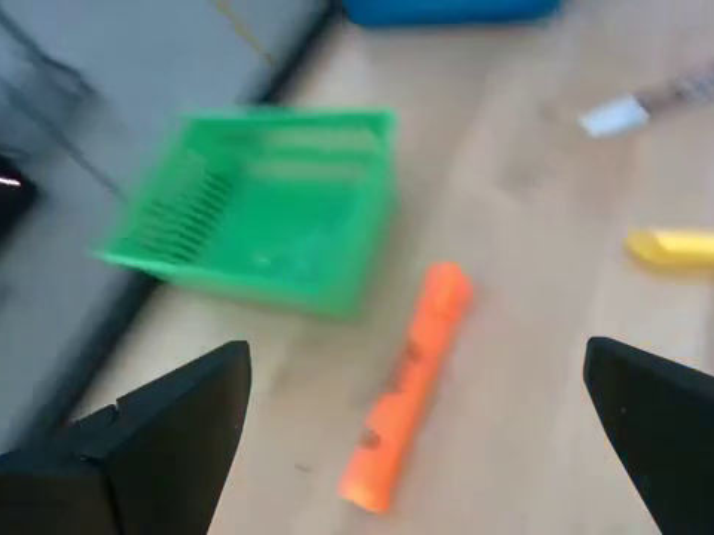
Query: How far is the spot at (287, 207) from me, looking through this camera?
Result: 31.9 cm
Query: How far is the spot at (418, 260) from me, looking through this camera?
Result: 26.7 cm
Query: How far is the spot at (499, 135) from me, looking through this camera?
Result: 29.3 cm
Query: How far is the spot at (14, 412) from me, looking through this camera?
Result: 147.0 cm
Query: How far is the spot at (690, 27) from me, looking through this camera?
Result: 28.5 cm
Query: How far is the spot at (705, 226) from me, looking through this camera?
Result: 22.2 cm
Query: What's the depth of the spot at (567, 461) in this frame?
Result: 19.2 cm
Query: If you stretched a string from the spot at (567, 461) straight to the spot at (418, 260), how long would it be?
Result: 12.3 cm
